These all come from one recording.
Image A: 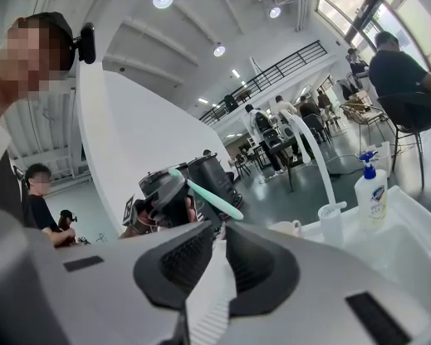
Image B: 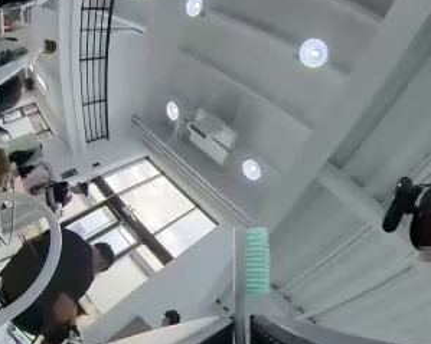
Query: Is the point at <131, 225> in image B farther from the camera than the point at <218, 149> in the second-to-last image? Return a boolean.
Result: True
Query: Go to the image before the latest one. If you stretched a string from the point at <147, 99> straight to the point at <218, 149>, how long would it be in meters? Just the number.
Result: 2.37
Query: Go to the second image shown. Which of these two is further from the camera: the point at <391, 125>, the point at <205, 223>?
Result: point at <205, 223>
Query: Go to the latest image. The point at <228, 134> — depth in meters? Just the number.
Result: 5.33
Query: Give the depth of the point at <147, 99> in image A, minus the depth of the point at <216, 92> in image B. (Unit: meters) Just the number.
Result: -3.69
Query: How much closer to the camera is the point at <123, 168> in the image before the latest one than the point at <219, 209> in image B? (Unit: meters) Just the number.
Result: 5.02
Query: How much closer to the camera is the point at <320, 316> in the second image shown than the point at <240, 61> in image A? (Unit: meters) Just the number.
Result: 2.73
